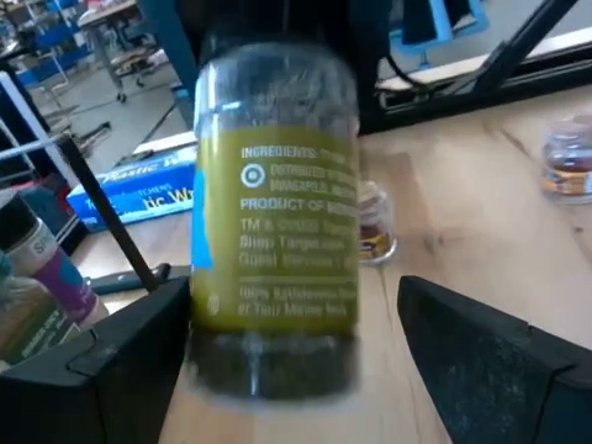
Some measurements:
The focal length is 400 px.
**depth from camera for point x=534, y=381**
Around 7 cm

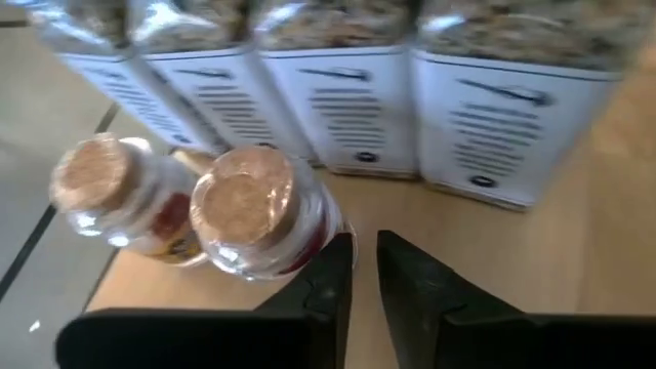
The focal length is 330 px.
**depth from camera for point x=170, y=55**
Around 10 cm

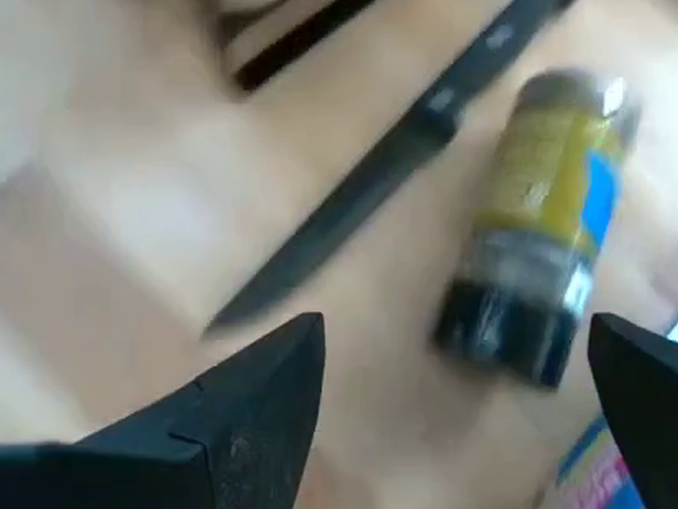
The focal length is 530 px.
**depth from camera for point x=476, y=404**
Around 18 cm

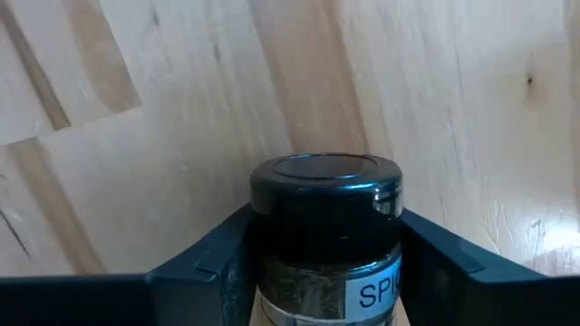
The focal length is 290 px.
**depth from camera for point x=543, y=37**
Around 13 cm

